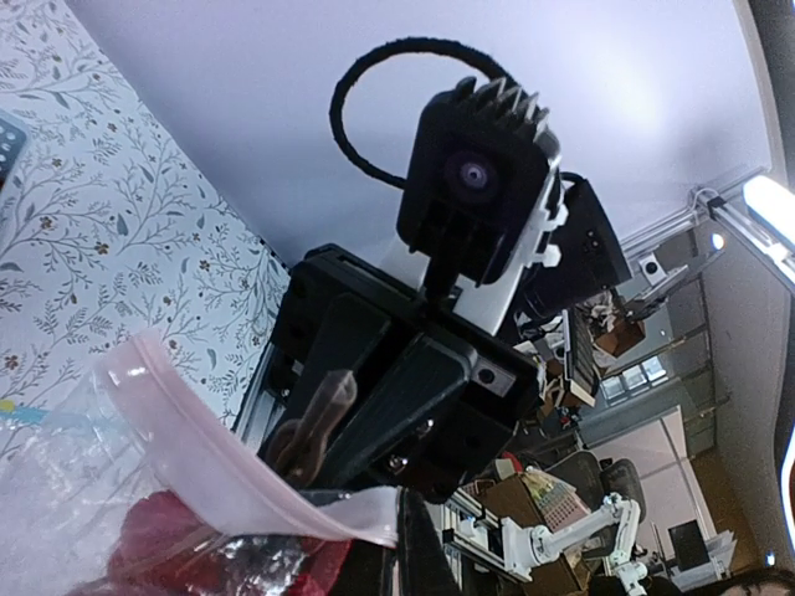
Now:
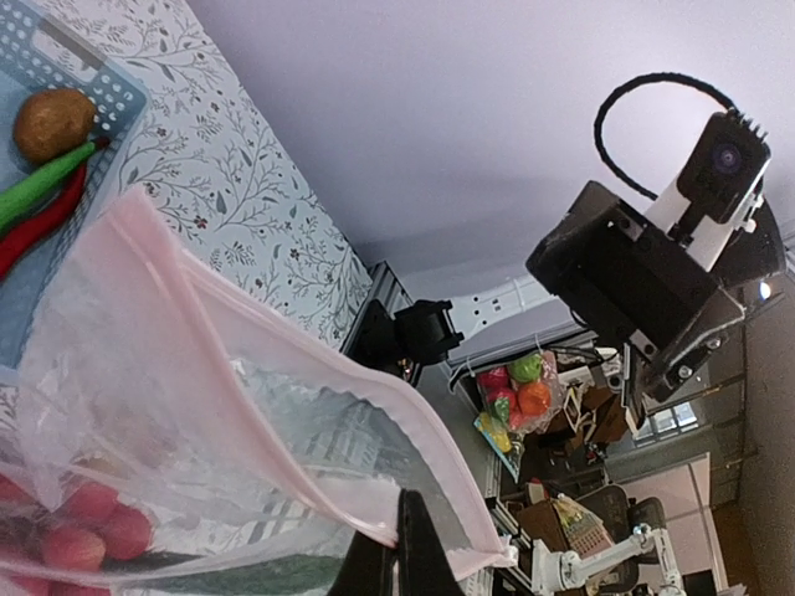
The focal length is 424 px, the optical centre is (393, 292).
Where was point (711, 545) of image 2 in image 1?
[693, 496]
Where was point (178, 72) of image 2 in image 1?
[72, 98]
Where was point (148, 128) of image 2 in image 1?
[43, 161]
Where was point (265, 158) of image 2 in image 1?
[168, 171]
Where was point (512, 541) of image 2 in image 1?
[477, 523]
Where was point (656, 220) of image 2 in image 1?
moved
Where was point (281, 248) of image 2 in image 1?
[189, 262]
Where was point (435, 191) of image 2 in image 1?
[345, 182]
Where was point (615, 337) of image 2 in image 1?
moved
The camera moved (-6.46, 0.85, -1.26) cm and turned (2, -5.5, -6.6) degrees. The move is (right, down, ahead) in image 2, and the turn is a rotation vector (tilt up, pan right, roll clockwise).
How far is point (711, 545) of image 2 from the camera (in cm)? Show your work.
In image 1: (693, 496)
Lens distortion: too large to triangulate
Estimated depth ≈ 221.6 cm
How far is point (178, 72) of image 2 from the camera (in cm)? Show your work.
In image 1: (72, 98)
Lens distortion: too large to triangulate
Estimated depth ≈ 48.6 cm
